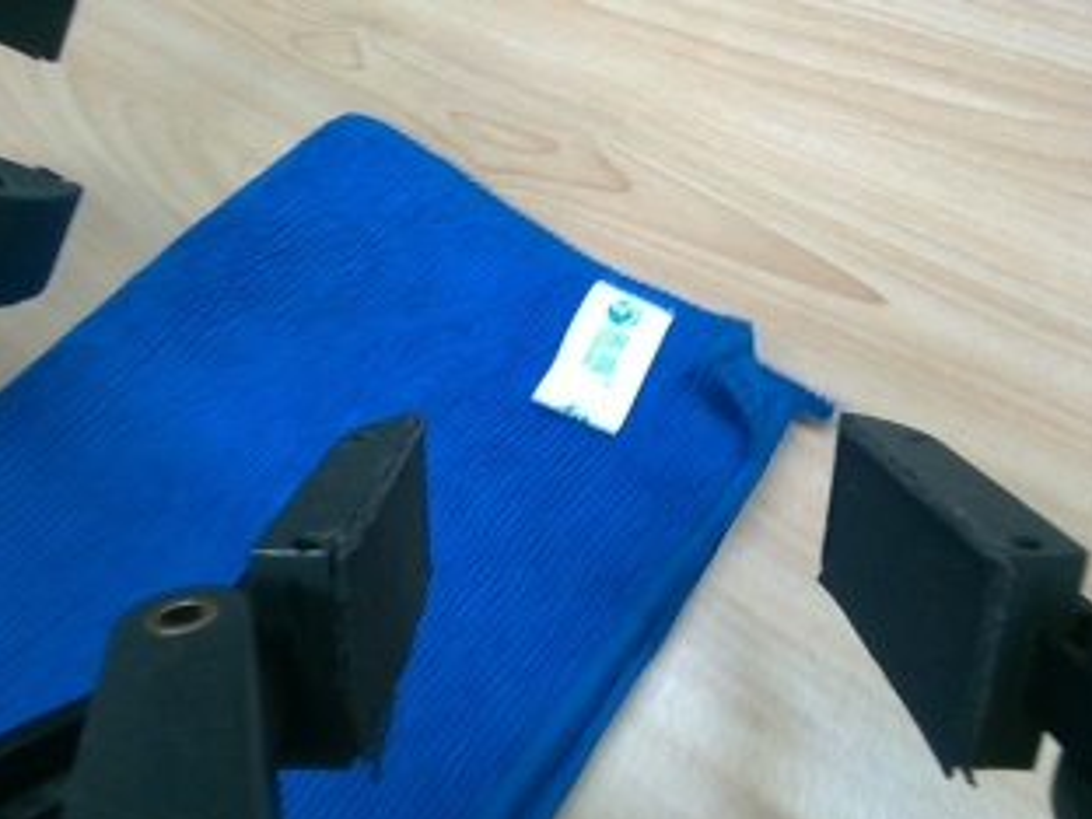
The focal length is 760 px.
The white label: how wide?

about 20 mm

